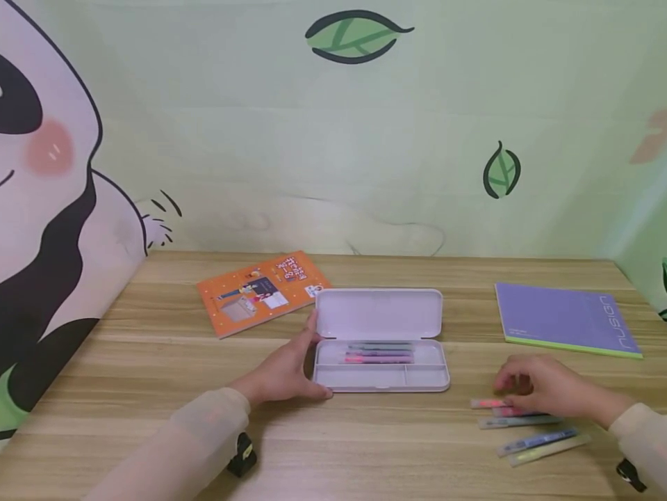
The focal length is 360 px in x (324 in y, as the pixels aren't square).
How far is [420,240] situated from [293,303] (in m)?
0.300

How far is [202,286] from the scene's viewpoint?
27.85 inches

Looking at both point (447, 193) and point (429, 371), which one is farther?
point (447, 193)

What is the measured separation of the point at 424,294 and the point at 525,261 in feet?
1.089

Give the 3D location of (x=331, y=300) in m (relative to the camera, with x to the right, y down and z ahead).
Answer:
(-0.003, 0.089, 0.580)

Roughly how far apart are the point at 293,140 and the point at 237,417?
457 mm

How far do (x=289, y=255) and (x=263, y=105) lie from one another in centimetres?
33.6

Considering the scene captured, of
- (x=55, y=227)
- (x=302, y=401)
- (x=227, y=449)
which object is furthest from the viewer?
(x=55, y=227)

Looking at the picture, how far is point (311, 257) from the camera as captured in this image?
0.782 metres

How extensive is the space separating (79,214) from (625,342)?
0.929 meters

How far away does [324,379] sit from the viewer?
0.540 metres

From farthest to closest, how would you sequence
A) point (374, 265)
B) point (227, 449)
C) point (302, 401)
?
1. point (374, 265)
2. point (302, 401)
3. point (227, 449)

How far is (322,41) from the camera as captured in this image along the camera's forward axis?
48.1 cm

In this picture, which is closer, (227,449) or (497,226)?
(227,449)

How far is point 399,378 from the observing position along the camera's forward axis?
1.775 ft

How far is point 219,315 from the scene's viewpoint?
649mm

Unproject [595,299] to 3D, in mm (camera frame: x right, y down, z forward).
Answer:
(491, 102, 651)

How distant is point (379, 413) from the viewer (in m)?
0.504

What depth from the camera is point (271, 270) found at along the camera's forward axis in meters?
0.740

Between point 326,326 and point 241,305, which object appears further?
point 241,305

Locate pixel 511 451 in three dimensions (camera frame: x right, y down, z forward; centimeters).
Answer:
(22.9, 28.7, 45.1)

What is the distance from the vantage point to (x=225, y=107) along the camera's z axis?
0.579 meters

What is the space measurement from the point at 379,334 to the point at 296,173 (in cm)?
34.1
